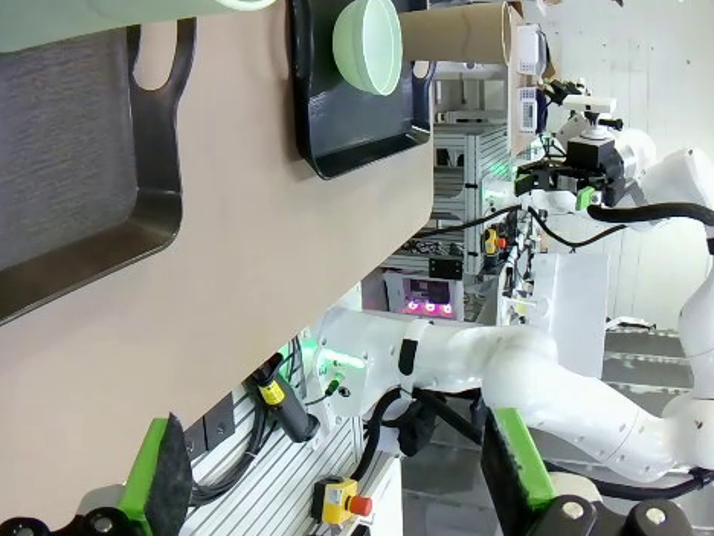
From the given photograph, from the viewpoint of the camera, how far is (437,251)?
2.620m

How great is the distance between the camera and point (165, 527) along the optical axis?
0.367ft

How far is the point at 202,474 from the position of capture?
652 mm

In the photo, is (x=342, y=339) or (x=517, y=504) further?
(x=342, y=339)

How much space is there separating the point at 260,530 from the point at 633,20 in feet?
16.402

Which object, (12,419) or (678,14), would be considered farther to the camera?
(678,14)

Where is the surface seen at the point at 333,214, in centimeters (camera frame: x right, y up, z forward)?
(-2.7, 6.0, 62.6)

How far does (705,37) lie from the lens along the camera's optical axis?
12.748 feet

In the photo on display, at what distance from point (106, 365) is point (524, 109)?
2127 millimetres

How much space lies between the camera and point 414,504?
3674mm

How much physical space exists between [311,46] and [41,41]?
0.314 meters

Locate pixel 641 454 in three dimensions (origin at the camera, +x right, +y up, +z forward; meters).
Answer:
(0.448, -0.298, 0.765)

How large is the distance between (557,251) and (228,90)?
7.905 feet

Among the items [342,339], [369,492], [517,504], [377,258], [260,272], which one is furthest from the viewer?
[369,492]

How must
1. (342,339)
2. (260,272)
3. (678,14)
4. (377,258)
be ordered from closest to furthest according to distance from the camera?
(260,272) → (377,258) → (342,339) → (678,14)

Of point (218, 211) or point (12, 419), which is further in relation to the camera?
point (218, 211)

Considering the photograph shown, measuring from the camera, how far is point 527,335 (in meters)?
0.842

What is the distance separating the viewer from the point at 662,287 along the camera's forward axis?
4.522 metres

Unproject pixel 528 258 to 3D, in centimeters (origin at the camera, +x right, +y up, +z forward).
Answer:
(81.9, 4.3, 256.2)

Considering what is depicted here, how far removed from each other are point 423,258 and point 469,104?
1918mm

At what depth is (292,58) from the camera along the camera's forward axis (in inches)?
19.98

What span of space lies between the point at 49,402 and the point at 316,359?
24.20 inches

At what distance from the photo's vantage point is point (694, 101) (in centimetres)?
411.2
